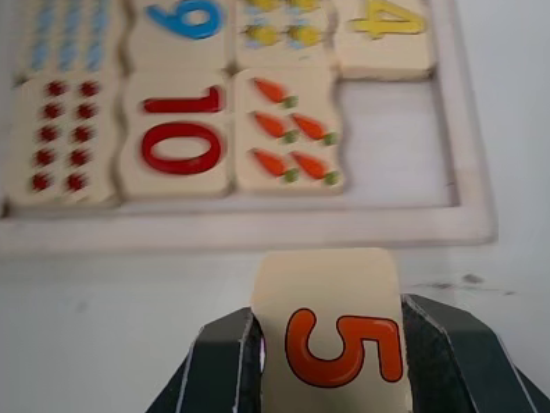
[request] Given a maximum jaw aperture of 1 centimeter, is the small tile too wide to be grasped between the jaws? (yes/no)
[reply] yes
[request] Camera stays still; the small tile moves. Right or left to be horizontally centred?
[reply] right
